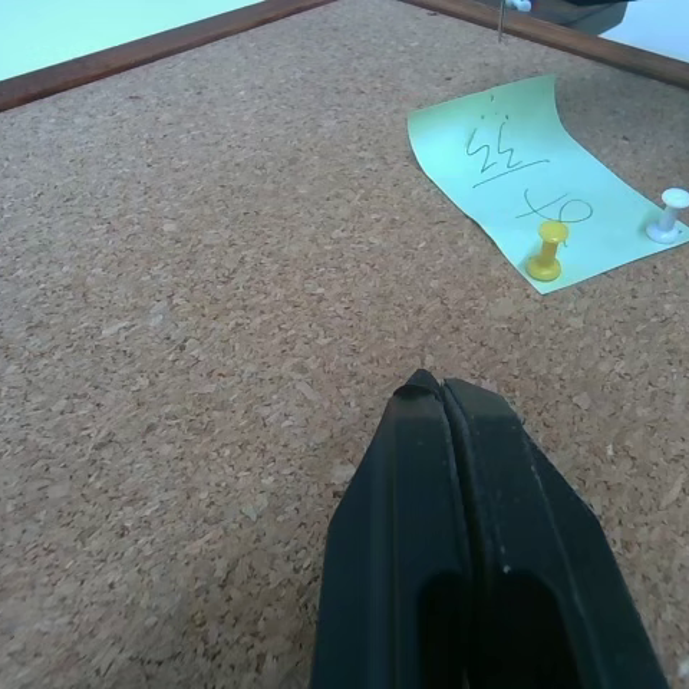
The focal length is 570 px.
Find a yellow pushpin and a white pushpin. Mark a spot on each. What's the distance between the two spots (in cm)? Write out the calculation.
Yellow pushpin: at (544, 269), depth ≈ 13.0 cm
White pushpin: at (678, 200), depth ≈ 13.2 cm
Offset in the image plane ≈ 3.7 cm
Depth offset = 13.2 - 13.0 = 0.2 cm
Total distance = √(offset in the image plane² + depth offset²) = √(3.7² + 0.2²) = 3.7 cm
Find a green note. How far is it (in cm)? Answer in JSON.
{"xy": [497, 150], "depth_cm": 16.9}
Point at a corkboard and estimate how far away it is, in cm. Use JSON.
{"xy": [200, 257], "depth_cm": 13.4}
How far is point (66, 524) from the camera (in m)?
0.090
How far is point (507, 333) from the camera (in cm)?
12.0
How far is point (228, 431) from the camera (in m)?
0.102
